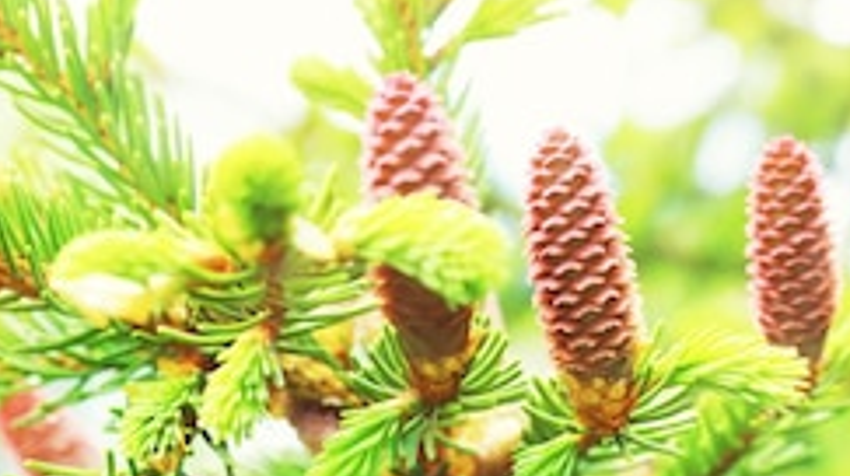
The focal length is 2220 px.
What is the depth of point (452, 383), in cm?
34.7
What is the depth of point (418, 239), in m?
0.30
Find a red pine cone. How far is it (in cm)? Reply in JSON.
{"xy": [418, 173], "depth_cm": 33.1}
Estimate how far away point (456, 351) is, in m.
0.34
